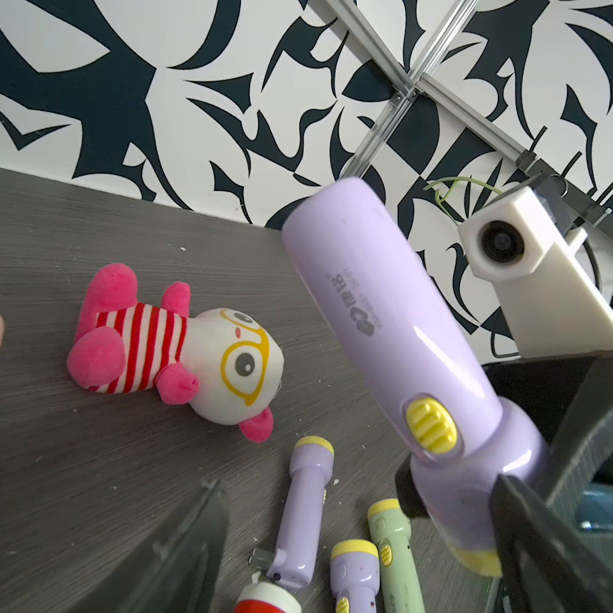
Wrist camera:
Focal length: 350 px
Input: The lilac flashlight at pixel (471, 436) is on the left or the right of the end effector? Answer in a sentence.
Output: To bring the tool in line with the lilac flashlight at pixel (471, 436), nudge it right.
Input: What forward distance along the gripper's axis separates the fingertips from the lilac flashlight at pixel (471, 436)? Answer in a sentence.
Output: The remaining forward travel before the fingers are even with the lilac flashlight at pixel (471, 436) is 11 millimeters.
